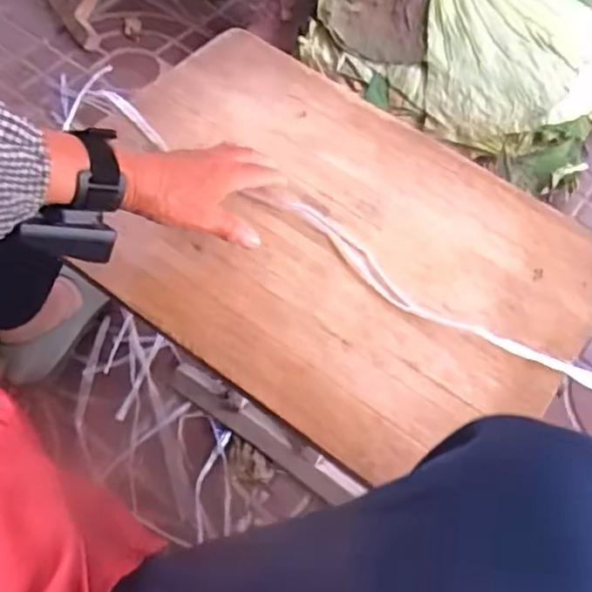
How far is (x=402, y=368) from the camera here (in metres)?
0.522

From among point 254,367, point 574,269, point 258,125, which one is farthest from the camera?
point 258,125

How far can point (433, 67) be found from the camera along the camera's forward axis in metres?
0.951

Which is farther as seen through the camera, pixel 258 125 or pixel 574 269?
pixel 258 125

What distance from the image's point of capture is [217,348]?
0.521 m

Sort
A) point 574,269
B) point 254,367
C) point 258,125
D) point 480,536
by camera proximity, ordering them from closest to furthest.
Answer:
1. point 480,536
2. point 254,367
3. point 574,269
4. point 258,125

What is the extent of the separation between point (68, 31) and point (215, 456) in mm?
766

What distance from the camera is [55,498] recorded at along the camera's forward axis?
11.97 inches

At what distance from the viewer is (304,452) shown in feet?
2.427

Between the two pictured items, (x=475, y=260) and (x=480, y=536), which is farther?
(x=475, y=260)

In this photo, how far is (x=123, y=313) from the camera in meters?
0.863

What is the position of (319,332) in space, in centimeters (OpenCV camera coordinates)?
(2.1, 3.1, 53.7)

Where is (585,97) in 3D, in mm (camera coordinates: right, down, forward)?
(444, -302, 961)

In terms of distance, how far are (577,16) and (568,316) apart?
25.41 inches

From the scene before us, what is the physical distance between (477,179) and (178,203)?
307 mm

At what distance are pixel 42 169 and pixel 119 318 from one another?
46.2 centimetres

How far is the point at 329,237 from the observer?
1.928 feet

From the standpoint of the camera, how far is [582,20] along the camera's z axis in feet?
3.201

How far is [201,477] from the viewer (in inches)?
29.91

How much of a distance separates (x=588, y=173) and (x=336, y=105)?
0.527 metres

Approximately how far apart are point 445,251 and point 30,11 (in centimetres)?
92.3

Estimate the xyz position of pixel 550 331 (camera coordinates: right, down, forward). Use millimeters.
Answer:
(225, 32, 549)

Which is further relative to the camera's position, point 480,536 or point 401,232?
point 401,232
